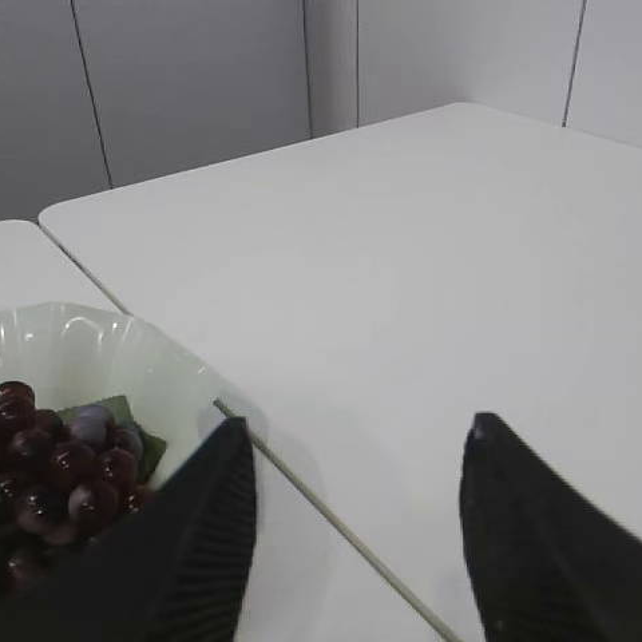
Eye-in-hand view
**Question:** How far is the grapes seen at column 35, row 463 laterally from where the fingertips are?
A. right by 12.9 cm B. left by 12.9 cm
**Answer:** B

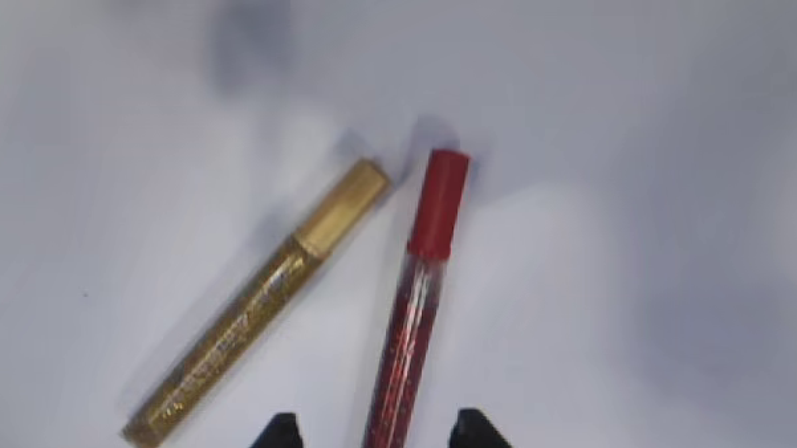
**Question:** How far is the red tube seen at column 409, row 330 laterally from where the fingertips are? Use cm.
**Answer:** right by 1.3 cm

